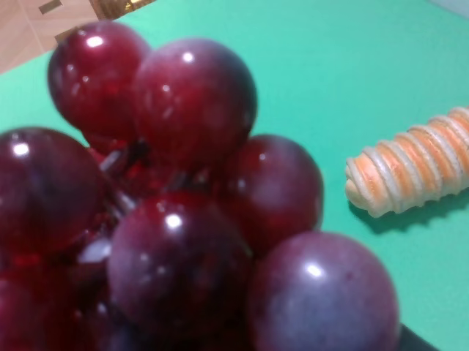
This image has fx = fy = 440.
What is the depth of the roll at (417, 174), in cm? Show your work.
Actual size ≈ 5.5 cm
Edges: (399, 133), (429, 200)
Size in pixels = √((429 − 399)² + (200 − 133)²) = 73 px
Depth = focal length × actual size / size in pixels = 440 × 5.5 / 73 = 33.2 cm
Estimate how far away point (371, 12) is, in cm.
51.4
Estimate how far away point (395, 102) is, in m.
0.41
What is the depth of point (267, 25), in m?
0.54
